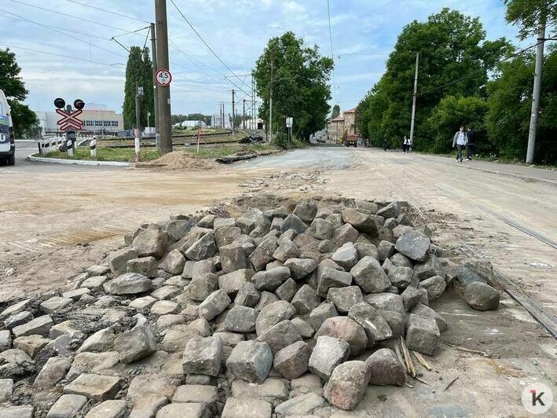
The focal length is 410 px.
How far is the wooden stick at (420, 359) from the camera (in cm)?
274.9
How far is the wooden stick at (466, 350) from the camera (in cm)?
289.8
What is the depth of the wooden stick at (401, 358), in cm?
275.4
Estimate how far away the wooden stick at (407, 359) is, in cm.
272.9
